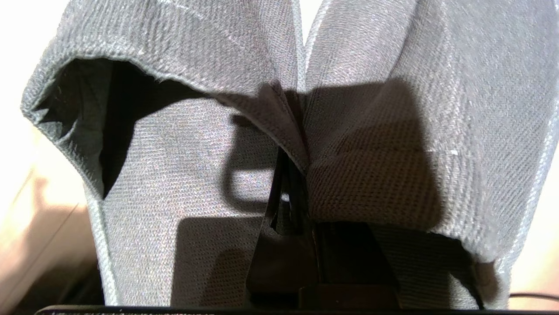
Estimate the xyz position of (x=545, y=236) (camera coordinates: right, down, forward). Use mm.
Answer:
(449, 132, 475)

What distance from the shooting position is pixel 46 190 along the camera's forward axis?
1.600ft

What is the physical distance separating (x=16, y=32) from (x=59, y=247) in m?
0.363

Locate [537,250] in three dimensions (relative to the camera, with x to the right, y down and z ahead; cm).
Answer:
(44.1, 15.7, 48.1)

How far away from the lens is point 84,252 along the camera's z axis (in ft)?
1.672

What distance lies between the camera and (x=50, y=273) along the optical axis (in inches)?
20.31

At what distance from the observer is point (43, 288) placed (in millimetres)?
522

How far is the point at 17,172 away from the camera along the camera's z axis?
481 millimetres

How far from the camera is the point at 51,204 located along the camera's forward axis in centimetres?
49.2

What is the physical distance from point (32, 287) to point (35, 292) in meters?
0.011

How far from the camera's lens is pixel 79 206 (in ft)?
1.617

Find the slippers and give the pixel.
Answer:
(175, 174)

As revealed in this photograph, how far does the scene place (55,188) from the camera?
0.487m
